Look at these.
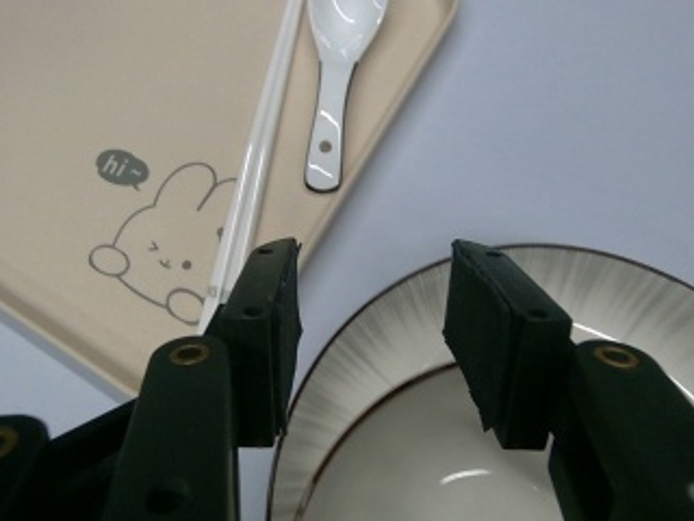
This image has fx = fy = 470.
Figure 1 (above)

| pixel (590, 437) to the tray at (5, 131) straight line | 305 mm |
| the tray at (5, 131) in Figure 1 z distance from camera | 251 mm |
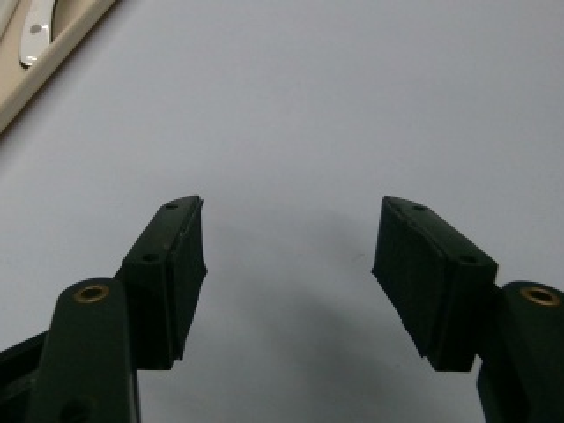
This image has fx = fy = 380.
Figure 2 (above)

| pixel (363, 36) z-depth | 199 mm |
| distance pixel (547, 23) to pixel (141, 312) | 236 mm |
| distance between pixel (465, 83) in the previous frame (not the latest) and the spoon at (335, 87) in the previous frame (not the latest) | 68 mm |
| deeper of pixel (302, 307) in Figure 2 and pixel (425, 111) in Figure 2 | pixel (425, 111) in Figure 2 |
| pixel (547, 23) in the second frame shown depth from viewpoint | 202 mm |
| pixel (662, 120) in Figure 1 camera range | 228 mm |
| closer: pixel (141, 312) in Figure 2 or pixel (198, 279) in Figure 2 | pixel (141, 312) in Figure 2 |
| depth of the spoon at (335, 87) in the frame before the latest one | 229 mm |
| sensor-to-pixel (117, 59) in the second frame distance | 192 mm |
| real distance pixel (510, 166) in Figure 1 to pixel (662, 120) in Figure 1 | 77 mm |
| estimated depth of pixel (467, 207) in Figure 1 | 218 mm |
